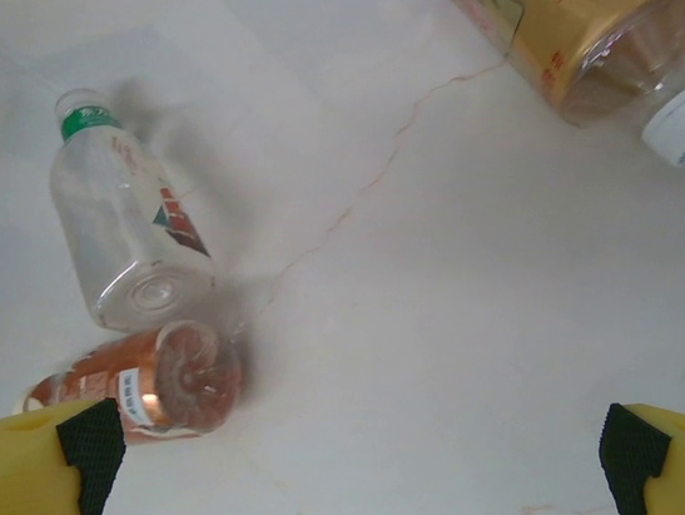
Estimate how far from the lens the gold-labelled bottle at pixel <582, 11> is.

17.7cm

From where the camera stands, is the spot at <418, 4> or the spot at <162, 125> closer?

the spot at <418, 4>

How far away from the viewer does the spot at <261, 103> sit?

33.0cm

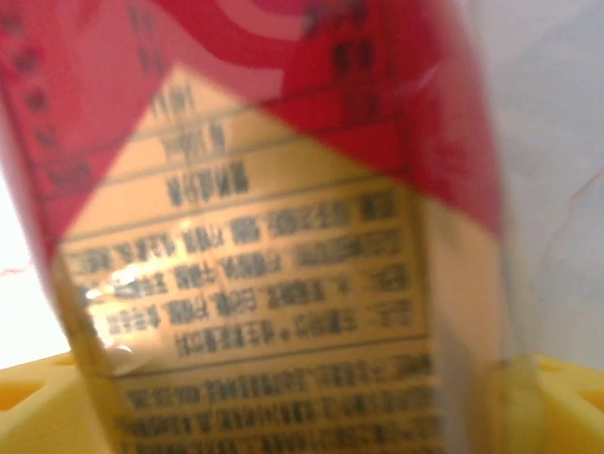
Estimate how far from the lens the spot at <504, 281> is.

9.0cm

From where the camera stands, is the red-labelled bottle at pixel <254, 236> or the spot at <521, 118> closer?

the red-labelled bottle at pixel <254, 236>

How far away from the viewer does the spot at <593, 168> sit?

8.5cm

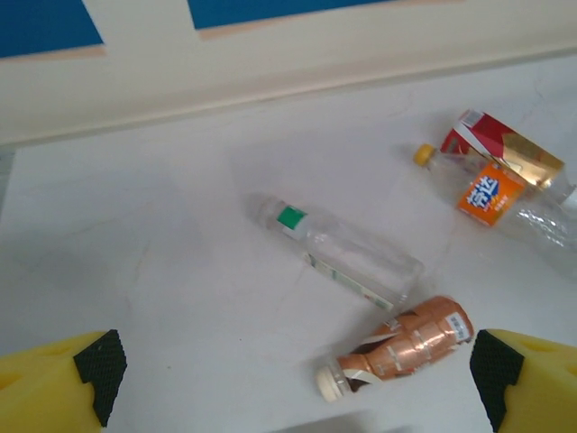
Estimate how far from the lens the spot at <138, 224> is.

48.4cm

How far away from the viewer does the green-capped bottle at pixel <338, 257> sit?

38.9cm

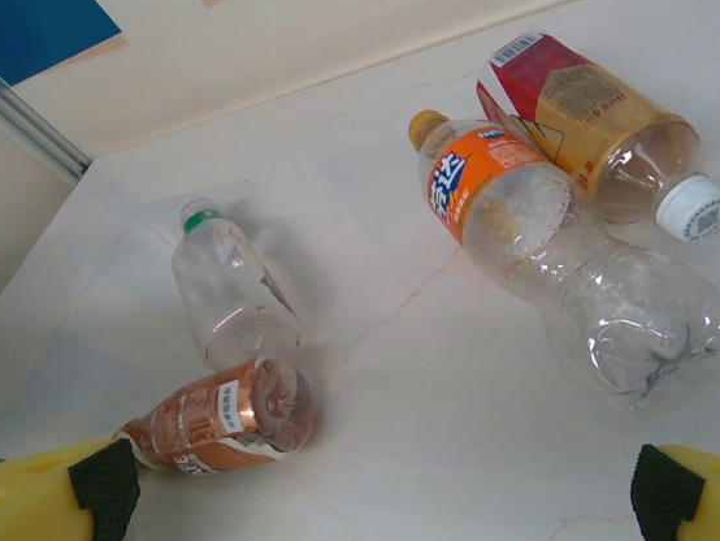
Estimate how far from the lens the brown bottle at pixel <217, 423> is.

27.6cm

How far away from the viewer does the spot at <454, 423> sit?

27.5cm

